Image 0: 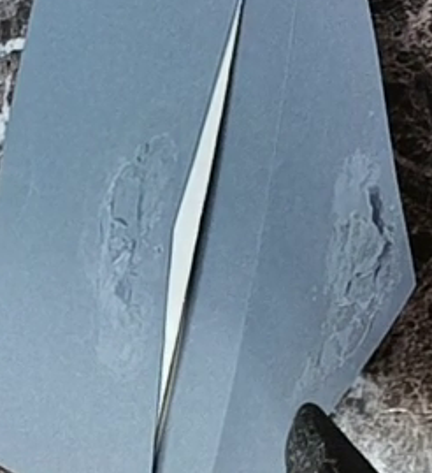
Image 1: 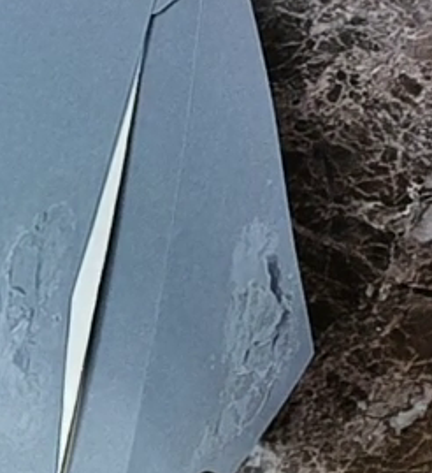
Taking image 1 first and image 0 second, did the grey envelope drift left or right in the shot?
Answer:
Right.
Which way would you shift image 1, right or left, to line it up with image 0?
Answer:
Right.
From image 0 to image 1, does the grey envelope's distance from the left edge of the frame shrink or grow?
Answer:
Shrink.
